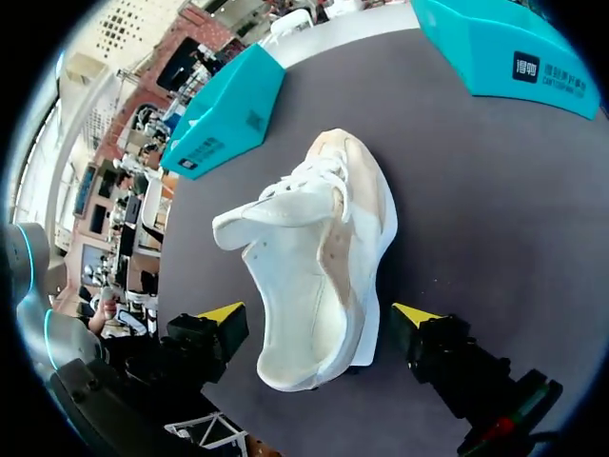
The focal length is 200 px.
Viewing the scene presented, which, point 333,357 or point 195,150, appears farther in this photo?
point 195,150

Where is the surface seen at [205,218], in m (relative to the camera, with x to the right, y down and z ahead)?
(-0.289, -0.039, 0.452)

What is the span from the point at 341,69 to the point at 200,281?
1.913 feet

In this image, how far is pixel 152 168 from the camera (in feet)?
10.23

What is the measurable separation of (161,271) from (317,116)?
776mm

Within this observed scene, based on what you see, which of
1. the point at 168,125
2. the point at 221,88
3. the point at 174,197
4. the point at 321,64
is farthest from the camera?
the point at 168,125

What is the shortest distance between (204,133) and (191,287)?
14.65 inches

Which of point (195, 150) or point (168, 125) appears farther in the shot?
point (168, 125)

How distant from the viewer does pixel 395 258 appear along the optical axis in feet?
0.69

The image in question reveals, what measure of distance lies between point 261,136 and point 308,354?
0.41m

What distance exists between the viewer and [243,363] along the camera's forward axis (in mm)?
290

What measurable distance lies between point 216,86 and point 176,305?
28.44 inches

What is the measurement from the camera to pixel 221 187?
1.448 ft

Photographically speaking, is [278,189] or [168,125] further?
[168,125]

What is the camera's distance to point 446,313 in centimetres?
16.6

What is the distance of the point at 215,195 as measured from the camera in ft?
1.47

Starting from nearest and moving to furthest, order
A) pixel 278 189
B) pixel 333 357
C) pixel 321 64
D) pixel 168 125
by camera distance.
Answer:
pixel 333 357 < pixel 278 189 < pixel 321 64 < pixel 168 125

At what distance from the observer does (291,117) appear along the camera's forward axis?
36.3 cm

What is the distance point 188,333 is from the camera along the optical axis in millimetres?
62

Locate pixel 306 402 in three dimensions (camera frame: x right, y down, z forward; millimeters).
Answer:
(-17, 245, 216)

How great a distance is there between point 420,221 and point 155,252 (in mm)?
2523

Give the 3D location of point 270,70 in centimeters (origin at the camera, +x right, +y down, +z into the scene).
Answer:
(-12.7, -43.1, 38.9)

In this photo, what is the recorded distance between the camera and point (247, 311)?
0.31 m
